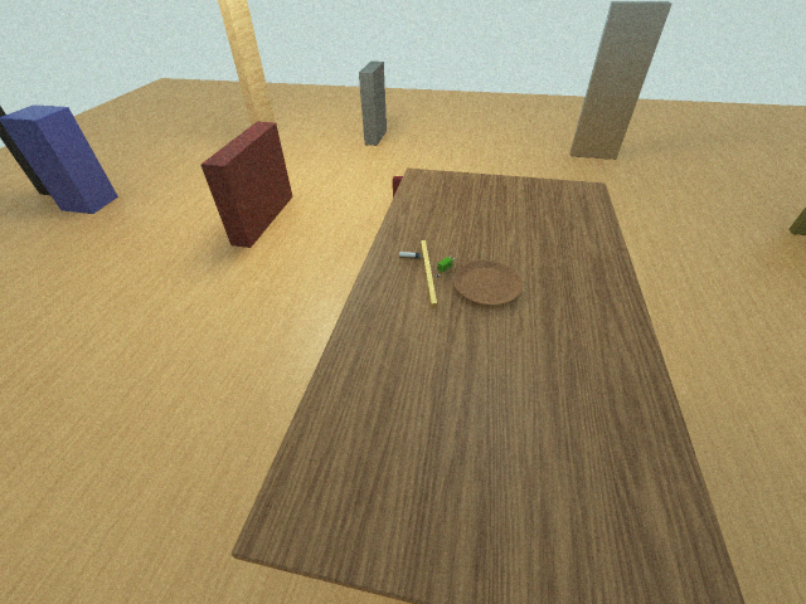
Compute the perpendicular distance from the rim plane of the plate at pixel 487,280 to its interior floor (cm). Approximately 1.1 centimeters
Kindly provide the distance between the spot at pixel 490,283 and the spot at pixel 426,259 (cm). Approximately 20.5 centimeters
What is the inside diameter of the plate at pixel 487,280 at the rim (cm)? Approximately 19.0 centimeters
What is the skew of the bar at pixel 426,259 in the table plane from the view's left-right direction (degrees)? Approximately 86°
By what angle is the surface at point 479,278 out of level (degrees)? Approximately 0°
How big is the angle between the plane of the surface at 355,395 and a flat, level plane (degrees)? Approximately 0°
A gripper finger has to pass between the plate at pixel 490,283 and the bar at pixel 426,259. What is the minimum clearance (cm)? Approximately 5.9 centimeters
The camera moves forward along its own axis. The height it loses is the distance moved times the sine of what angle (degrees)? Approximately 43°
